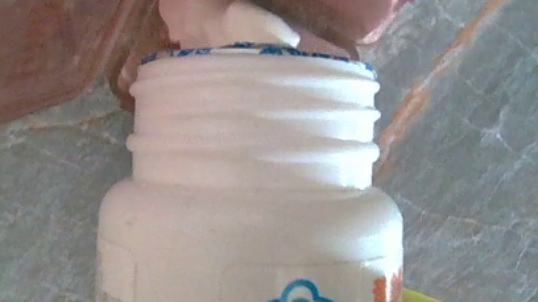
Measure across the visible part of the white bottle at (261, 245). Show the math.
Real size ~ 3.8 cm
Endpoints: (99, 243), (401, 248)
Size in pixels = sqrt((401 - 99)**2 + (248 - 243)**2) = 302 px
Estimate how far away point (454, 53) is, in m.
0.117
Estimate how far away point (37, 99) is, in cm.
11.2
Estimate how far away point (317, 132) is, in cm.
5.9
